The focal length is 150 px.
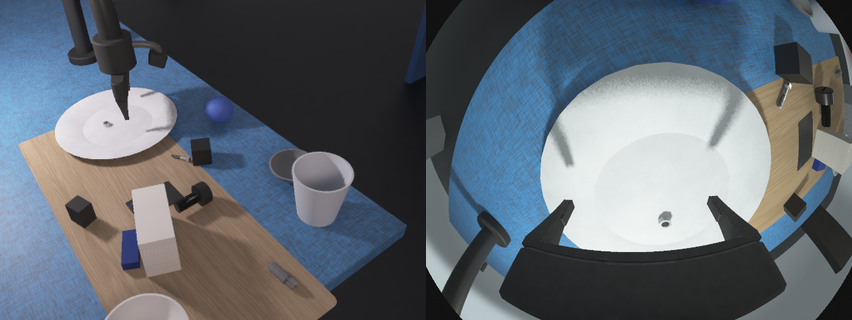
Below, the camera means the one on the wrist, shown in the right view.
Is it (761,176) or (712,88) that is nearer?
(712,88)

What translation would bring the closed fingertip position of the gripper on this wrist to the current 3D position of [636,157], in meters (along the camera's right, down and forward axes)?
(-0.004, -0.036, 0.017)

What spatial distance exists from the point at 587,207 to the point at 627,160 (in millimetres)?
67

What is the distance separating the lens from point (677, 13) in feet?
0.25

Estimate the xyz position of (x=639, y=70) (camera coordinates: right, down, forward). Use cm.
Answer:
(0.0, -6.0, 8.7)

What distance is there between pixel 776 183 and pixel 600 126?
9.33 inches

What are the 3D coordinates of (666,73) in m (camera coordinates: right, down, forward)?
(0.019, -0.059, 0.088)

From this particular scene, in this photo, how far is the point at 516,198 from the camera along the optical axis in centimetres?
14.8

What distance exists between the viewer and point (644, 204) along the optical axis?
14.3 centimetres

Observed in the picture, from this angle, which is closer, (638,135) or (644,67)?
(644,67)

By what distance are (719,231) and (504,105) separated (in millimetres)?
295

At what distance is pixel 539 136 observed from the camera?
118 mm

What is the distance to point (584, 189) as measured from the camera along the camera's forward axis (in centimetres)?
13.2

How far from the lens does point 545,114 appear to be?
110 mm

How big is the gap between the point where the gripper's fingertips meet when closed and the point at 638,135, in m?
0.05

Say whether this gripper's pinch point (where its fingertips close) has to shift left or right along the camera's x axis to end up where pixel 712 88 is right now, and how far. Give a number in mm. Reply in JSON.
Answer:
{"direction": "right", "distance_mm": 53}

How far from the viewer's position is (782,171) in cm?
14.0

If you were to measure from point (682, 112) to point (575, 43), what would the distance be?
4.14 inches

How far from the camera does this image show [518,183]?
5.47 inches

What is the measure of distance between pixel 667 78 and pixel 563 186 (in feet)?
0.41

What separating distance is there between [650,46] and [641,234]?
7.56 inches

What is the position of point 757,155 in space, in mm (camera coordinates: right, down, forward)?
(118, -4, 115)

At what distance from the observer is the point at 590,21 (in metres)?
0.08
